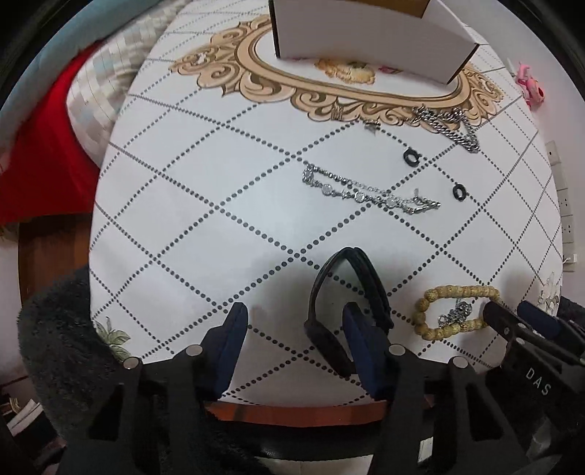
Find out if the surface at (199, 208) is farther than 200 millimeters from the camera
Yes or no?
No
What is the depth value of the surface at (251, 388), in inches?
5.5 inches
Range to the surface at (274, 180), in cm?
14.5 centimeters
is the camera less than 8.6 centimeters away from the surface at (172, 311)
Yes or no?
No
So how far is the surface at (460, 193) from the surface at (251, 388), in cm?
22.1 centimeters
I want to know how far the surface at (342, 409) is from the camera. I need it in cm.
13.4 centimeters
